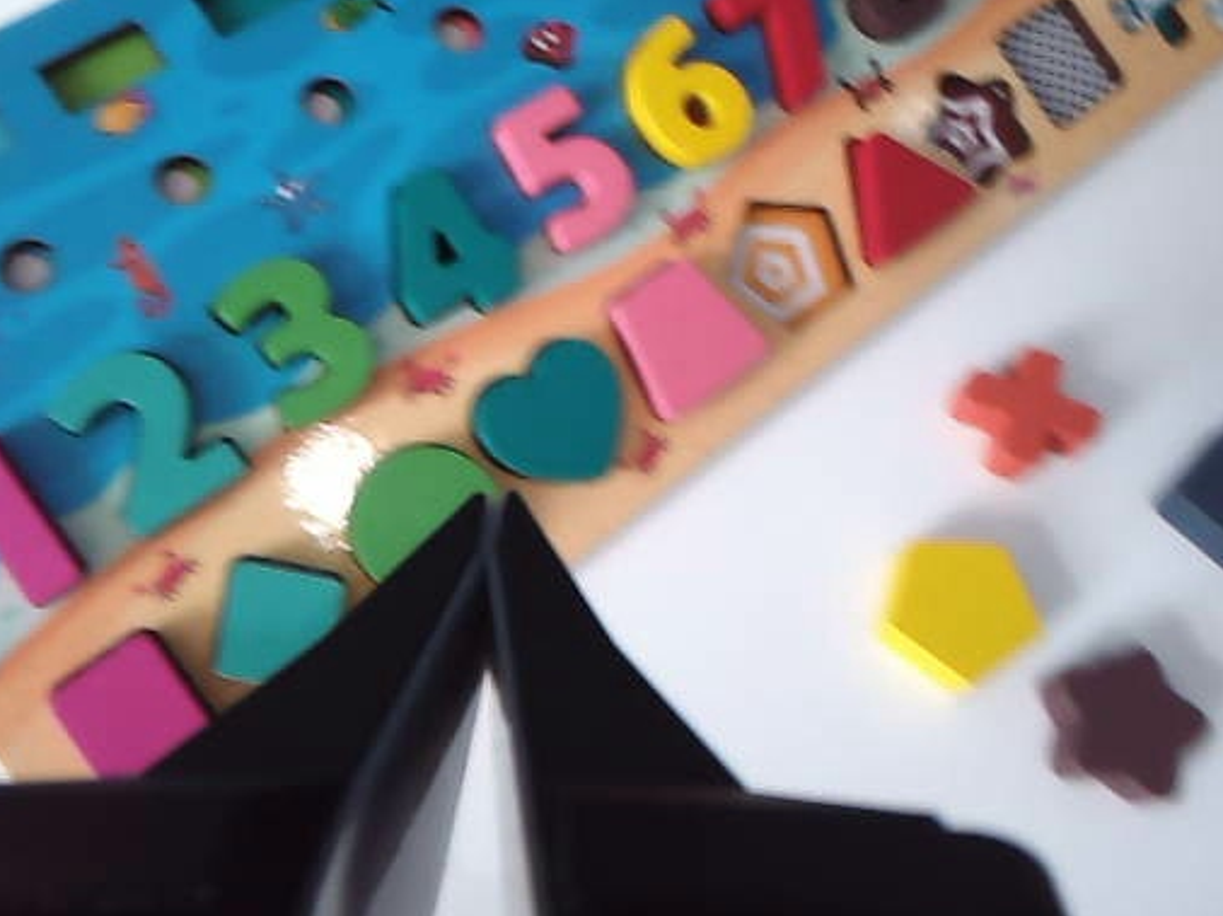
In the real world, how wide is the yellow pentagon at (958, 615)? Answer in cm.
3.3 centimeters
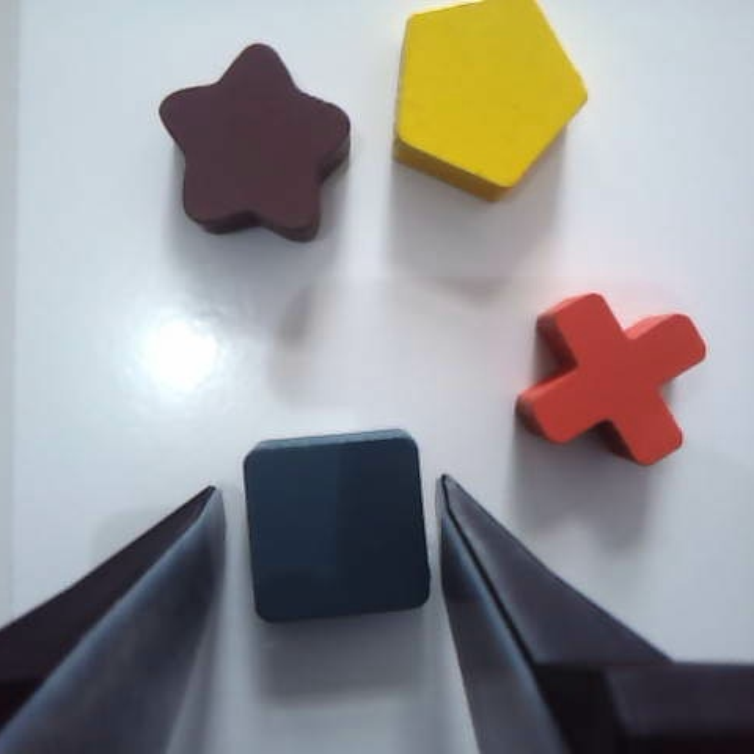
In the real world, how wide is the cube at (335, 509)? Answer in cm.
3.2 centimeters
